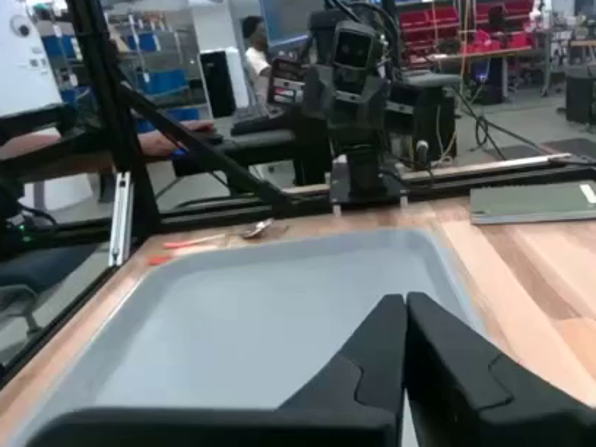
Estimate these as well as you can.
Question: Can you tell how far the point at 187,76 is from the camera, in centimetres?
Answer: Roughly 376.9 centimetres from the viewpoint.

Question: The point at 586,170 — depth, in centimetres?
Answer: Roughly 72.6 centimetres.

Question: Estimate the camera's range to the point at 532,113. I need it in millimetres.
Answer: Maybe 4673 millimetres.

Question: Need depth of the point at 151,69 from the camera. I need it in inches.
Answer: I'd estimate 144.6 inches.

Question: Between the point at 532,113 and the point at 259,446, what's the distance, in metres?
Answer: Best guess: 5.374 metres.

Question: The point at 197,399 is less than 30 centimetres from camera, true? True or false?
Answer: False

